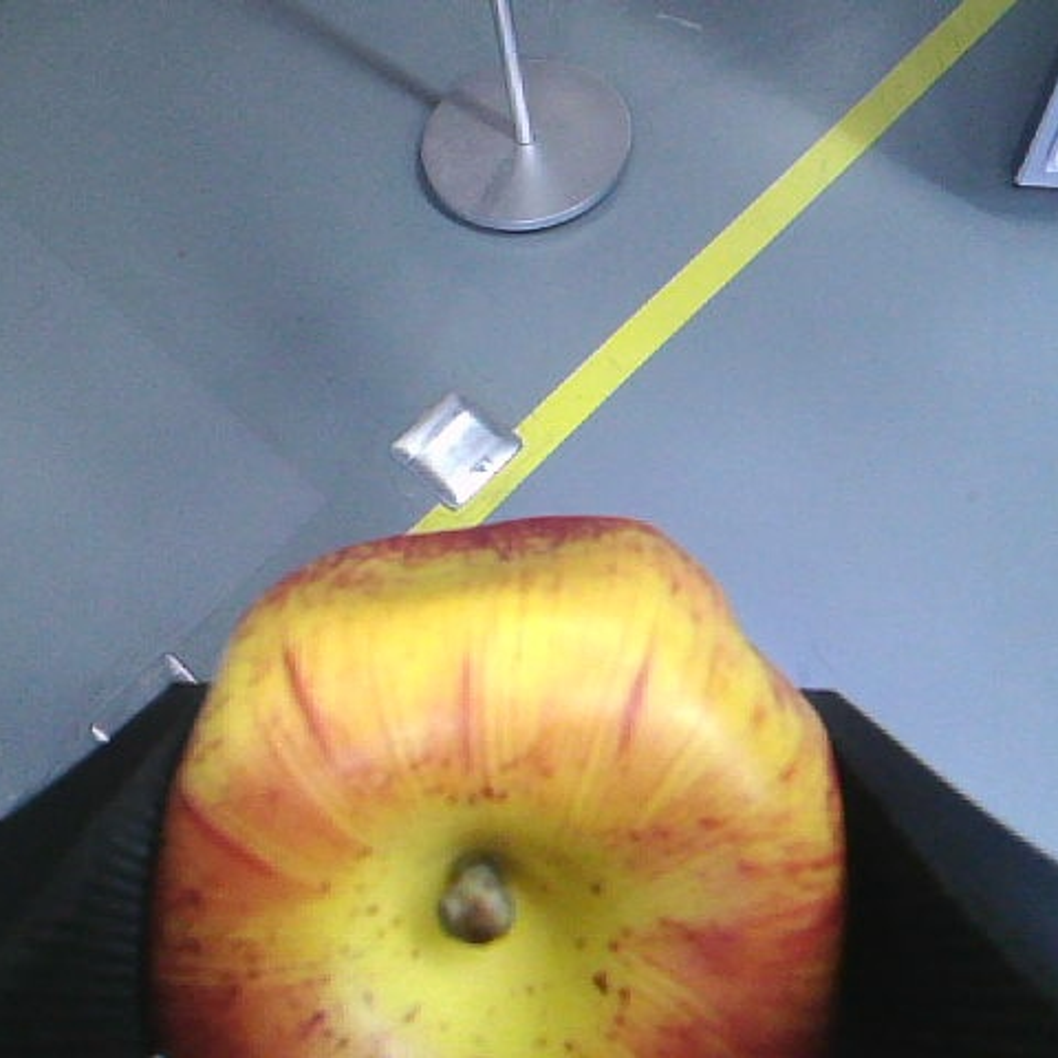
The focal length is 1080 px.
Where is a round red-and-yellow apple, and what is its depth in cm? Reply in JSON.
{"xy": [503, 803], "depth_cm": 9.4}
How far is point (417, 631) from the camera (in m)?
0.097
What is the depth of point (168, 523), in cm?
128.3
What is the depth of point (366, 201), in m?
1.466
